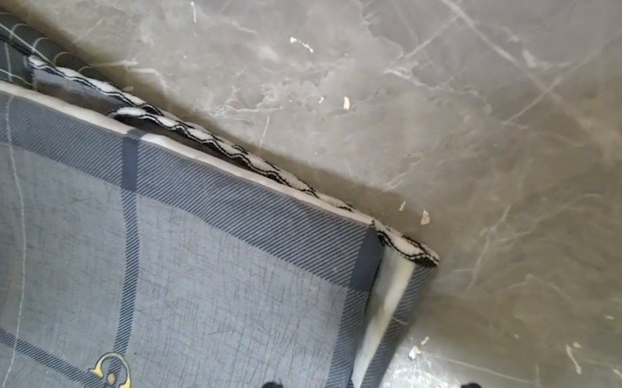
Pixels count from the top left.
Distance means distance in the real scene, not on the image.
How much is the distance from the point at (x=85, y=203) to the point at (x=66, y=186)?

1.2 centimeters

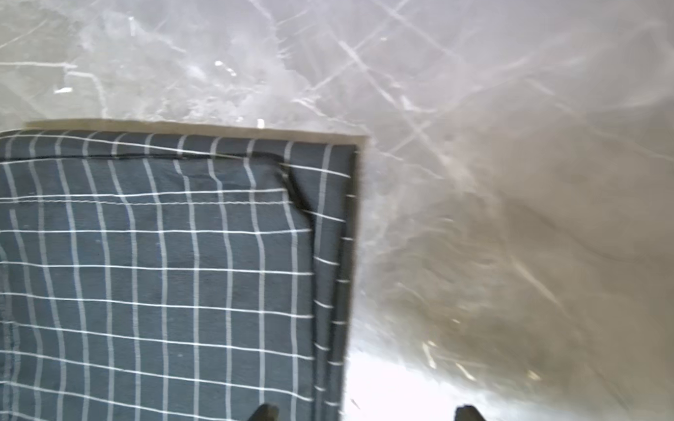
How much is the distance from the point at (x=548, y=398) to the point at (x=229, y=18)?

20.0 centimeters

